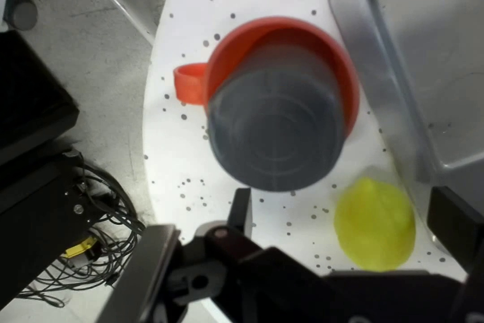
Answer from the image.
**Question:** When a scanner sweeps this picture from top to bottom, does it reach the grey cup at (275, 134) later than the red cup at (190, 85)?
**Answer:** yes

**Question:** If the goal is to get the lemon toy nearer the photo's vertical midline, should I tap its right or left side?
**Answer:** right

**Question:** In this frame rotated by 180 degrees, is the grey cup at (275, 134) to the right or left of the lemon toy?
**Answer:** right

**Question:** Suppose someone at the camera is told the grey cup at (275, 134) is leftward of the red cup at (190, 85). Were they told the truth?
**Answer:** no

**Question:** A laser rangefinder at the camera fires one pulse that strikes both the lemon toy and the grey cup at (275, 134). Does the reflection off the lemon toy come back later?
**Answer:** yes

